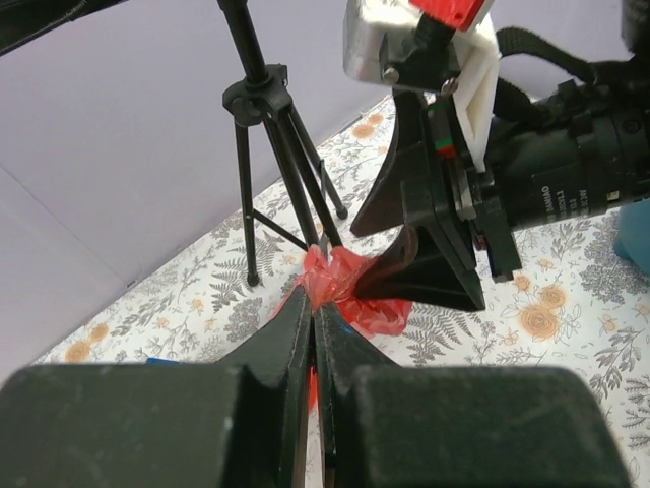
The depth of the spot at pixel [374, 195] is 26 cm.
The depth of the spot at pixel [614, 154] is 15 cm.
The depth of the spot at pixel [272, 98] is 34 cm.
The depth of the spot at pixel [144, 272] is 66 cm.
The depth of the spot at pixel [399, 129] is 21 cm.
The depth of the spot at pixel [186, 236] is 68 cm.
